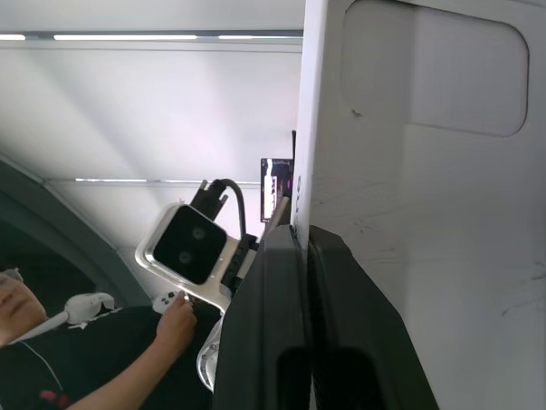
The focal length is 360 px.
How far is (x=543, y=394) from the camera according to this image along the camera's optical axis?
13.5 cm

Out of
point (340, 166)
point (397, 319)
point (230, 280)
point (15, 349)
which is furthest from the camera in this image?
point (15, 349)

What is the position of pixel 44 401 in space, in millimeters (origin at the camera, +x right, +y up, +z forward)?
(-483, -416, 739)

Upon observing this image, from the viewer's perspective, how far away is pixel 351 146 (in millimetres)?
126

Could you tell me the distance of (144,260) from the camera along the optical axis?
0.726 feet

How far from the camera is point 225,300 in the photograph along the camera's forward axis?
22.8 cm

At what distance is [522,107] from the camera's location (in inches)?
5.74

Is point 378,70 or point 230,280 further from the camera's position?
point 230,280

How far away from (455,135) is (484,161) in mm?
15

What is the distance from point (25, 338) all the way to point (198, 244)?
2.837 feet

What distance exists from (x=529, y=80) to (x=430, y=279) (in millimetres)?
94

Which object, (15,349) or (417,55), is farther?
(15,349)

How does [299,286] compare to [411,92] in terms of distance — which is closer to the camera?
[299,286]

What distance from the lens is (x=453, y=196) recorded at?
0.445ft

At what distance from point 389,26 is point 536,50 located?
0.068 m

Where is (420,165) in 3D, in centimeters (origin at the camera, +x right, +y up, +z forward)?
(5.5, 1.5, 13.3)

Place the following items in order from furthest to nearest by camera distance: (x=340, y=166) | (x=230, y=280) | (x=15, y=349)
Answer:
1. (x=15, y=349)
2. (x=230, y=280)
3. (x=340, y=166)

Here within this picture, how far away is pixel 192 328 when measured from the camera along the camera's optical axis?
83.4 centimetres

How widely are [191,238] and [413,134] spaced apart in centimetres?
15.1

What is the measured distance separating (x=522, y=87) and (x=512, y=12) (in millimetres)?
30

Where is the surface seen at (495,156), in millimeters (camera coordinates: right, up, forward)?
(87, 19, 140)

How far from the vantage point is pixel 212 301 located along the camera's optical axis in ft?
0.752

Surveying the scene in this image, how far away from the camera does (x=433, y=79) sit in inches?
5.45
